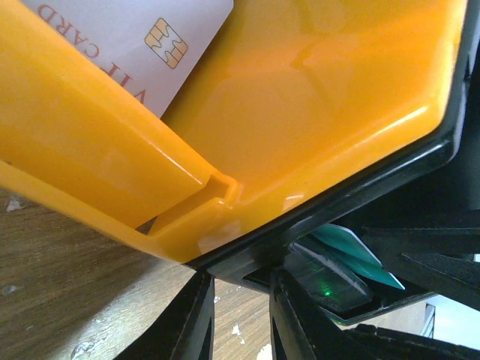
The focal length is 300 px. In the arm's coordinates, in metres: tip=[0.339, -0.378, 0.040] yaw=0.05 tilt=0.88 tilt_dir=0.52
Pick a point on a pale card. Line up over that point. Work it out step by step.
Pale card: pixel (135, 37)
Where the gripper would land: (241, 288)
Gap right in the image ≈ -0.028 m
Gap up in the image ≈ 0.074 m
Image right, in the arm's axes = (cos(yaw), sin(yaw)) = (cos(0.05), sin(0.05)) = (0.999, 0.050)
Image up, in the arm's axes = (-sin(yaw), cos(yaw)) = (-0.050, 0.999)
Move = gap right × image right + gap up × image up = -0.028 × (0.999, 0.050) + 0.074 × (-0.050, 0.999) = (-0.032, 0.073) m
Goal = tip + move = (0.339, -0.378) + (-0.032, 0.073) = (0.307, -0.305) m
Length of the move = √((-0.032)² + 0.073²) = 0.080 m
Lined up before moving (within 0.02 m)? 0.080 ≥ 0.02, so no
